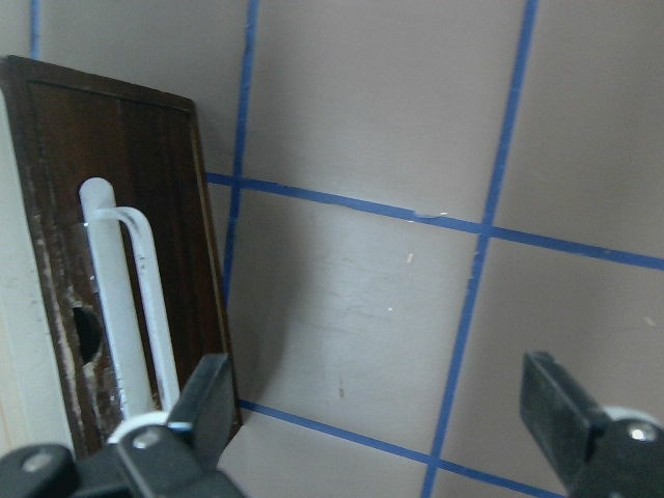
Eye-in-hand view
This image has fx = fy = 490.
Work out which of point (360,97) and point (31,427) is closer to the camera.

point (31,427)

Point (524,319) to point (31,427), how far?

37.4 cm

What's the 3D distance point (459,324) to point (517,220)?

10.6 cm

Point (459,324) is less than 23 cm from camera, true?

no

Does point (517,220) fall at a range of less than 80 cm from the camera?

yes

Based on this photo, what's the distance between point (387,49) and point (360,97)?

4.5 cm

